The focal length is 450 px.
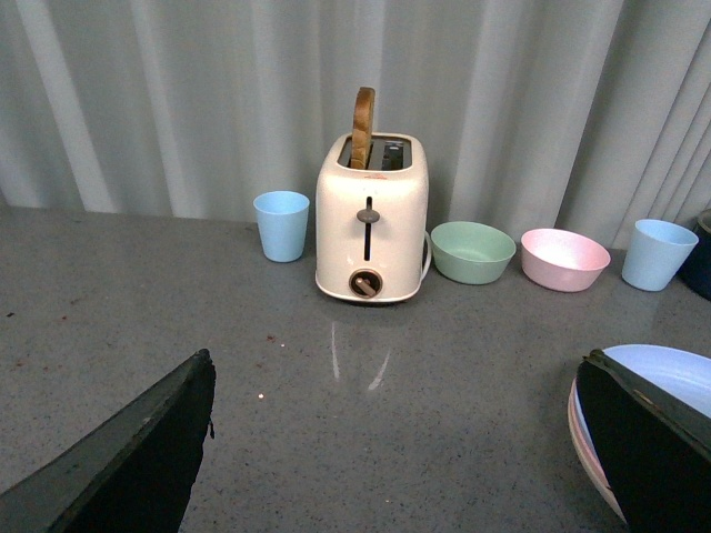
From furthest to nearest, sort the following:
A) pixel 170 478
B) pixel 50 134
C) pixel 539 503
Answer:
pixel 50 134 → pixel 539 503 → pixel 170 478

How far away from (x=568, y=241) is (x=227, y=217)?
1.857 feet

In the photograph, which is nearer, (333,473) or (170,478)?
(170,478)

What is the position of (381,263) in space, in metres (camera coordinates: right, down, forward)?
(0.030, -0.011, 0.513)

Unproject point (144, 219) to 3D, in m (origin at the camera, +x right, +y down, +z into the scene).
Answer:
(-0.375, -0.096, 0.786)

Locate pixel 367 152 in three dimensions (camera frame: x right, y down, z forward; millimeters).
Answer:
(14, -147, 541)

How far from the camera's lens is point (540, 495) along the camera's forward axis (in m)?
0.35

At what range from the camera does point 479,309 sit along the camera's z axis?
57.0 cm

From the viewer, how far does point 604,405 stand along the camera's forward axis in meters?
0.09

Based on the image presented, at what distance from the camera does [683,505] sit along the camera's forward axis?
0.07m

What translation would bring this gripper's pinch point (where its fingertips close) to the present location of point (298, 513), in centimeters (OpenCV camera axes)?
(-5.2, 16.1, 23.2)

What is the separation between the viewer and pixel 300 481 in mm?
356

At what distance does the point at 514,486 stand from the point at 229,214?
0.62 m

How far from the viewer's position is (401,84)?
64.8 centimetres

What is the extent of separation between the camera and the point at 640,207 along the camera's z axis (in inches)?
26.67

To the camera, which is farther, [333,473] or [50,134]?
[50,134]

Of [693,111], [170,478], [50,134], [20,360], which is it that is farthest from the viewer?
[50,134]

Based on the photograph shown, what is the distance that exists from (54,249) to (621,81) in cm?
86.1

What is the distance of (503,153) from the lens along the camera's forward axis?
0.69m

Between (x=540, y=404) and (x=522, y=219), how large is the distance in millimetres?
357

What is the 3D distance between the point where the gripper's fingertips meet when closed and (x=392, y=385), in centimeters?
36.3

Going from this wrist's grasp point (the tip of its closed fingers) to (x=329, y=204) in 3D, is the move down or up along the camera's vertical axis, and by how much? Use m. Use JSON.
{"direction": "up", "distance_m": 0.097}

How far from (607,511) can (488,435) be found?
103mm

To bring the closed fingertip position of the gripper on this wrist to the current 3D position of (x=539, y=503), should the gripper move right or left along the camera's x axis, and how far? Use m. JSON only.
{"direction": "right", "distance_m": 0.136}

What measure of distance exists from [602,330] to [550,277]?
0.10m

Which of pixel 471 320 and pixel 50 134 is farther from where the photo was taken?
pixel 50 134

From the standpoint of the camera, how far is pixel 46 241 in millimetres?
698
